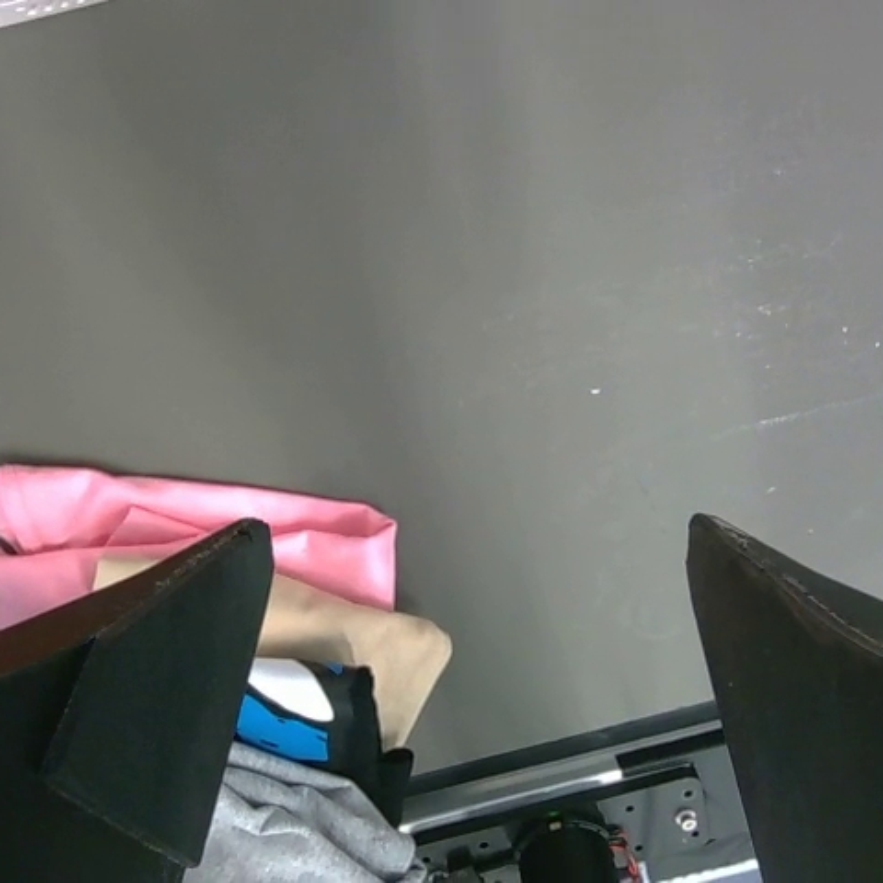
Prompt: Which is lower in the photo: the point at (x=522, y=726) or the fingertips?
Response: In the photo, the point at (x=522, y=726) appears lower than the fingertips.

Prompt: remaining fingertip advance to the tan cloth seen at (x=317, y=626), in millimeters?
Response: In the pointing direction, the distance still to close between the jaws and the tan cloth seen at (x=317, y=626) is 73 millimeters.

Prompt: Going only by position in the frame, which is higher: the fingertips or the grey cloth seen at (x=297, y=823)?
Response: In the frame, the fingertips appear higher than the grey cloth seen at (x=297, y=823).

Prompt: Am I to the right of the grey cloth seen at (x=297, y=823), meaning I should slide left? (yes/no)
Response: Yes

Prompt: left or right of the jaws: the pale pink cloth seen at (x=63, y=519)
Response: Measured against the claw, the pale pink cloth seen at (x=63, y=519) lies left.

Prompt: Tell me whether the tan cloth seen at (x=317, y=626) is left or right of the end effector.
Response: Aligning the TCP with the tan cloth seen at (x=317, y=626) requires a shift to the left.

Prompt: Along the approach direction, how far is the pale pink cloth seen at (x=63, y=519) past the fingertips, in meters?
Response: The pale pink cloth seen at (x=63, y=519) lies ahead of the gripper tips, along the gripper axis, by 0.113 meters.

